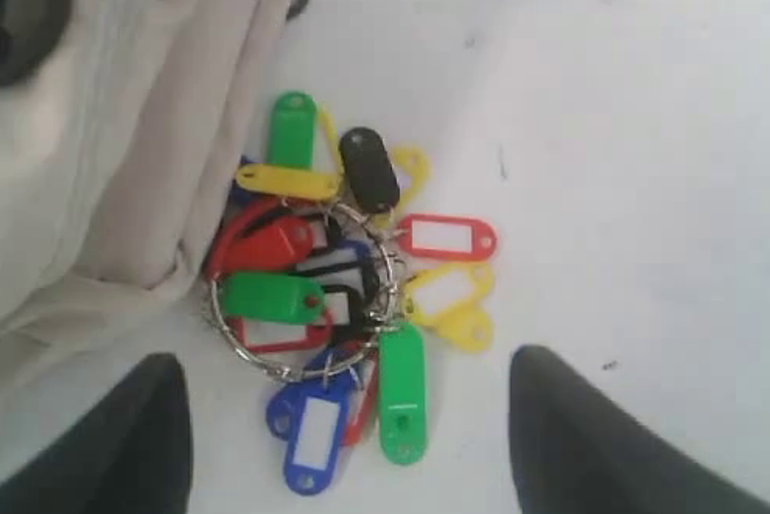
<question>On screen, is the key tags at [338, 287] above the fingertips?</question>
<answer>Yes.</answer>
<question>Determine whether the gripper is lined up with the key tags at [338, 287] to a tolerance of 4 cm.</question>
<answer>No.</answer>
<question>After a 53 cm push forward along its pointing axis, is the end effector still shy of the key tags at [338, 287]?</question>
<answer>No.</answer>
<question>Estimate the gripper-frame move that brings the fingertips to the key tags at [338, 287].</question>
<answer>Right: 0.2 cm, down: 8.5 cm and forward: 21.6 cm.</answer>
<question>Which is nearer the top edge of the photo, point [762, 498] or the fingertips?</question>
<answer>The fingertips.</answer>
